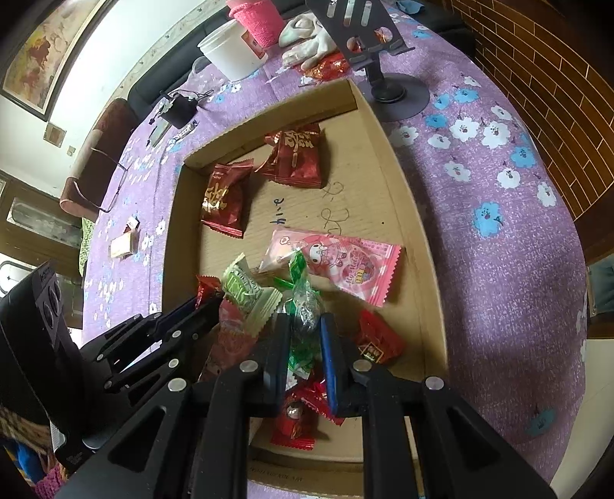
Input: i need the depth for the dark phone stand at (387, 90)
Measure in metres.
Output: 0.178 metres
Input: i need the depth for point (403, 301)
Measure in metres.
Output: 0.136 metres
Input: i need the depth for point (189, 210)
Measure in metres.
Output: 0.235 metres
